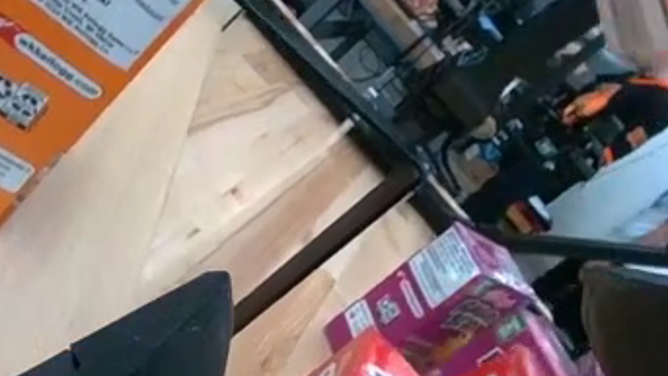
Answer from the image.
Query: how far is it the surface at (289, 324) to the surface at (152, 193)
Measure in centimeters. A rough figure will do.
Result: roughly 21 centimetres
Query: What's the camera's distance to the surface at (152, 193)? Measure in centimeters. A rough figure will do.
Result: roughly 31 centimetres
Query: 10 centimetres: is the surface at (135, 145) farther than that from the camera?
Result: yes
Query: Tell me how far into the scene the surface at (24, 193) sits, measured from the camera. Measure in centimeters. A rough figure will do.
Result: roughly 20 centimetres
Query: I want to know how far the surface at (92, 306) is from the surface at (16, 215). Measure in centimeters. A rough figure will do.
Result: roughly 4 centimetres
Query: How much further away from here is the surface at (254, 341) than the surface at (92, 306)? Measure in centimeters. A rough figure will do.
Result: roughly 20 centimetres
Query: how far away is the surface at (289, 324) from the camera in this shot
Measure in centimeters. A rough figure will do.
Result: roughly 48 centimetres
